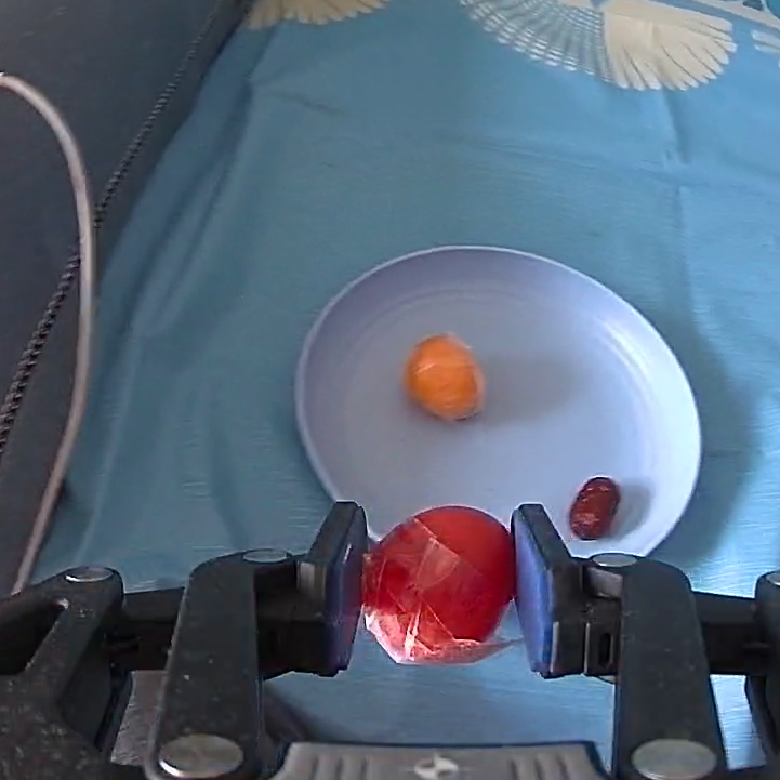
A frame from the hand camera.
Q: Applying a synthetic depth-of-field filter focused right near the lens, which would lose more detail, the red date at (595, 505) or the red fruit at (439, 584)?
1. the red date
2. the red fruit
A: 1
Q: Measuring each object's horizontal distance from the right edge of the image, which is farther, the red fruit at (439, 584) or the red date at (595, 505)?
1. the red date
2. the red fruit
A: 2
Q: Is the sign of range_to(the red fruit at (439, 584)) minus range_to(the small orange at (445, 379)) negative or positive?
1. negative
2. positive
A: 1
Q: Going by the picture, should the red date at (595, 505) be shifted right or left to make it more off-centre?
1. right
2. left
A: 1
Q: In standard image coordinates, where y grows downward, which of the red fruit at (439, 584) or the small orange at (445, 379) has the larger y value?
1. the red fruit
2. the small orange
A: 1
